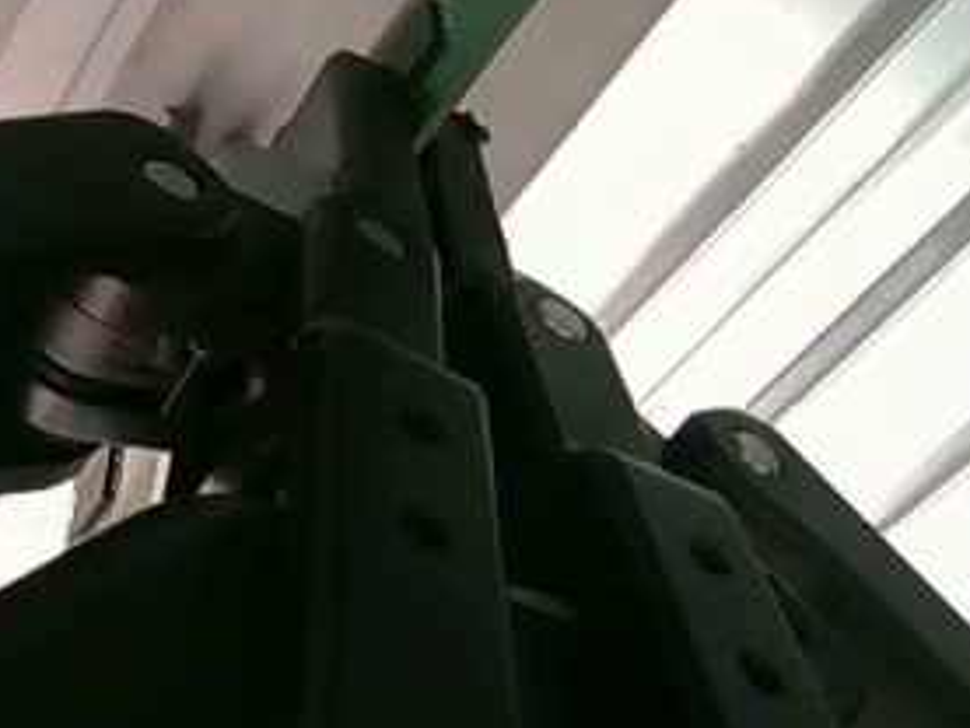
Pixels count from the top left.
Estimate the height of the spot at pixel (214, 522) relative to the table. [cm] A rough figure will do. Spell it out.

fifteen centimetres

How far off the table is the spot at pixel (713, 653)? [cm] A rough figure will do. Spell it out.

fifteen centimetres

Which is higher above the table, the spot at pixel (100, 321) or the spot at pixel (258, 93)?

the spot at pixel (100, 321)

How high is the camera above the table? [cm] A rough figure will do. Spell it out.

twenty-one centimetres

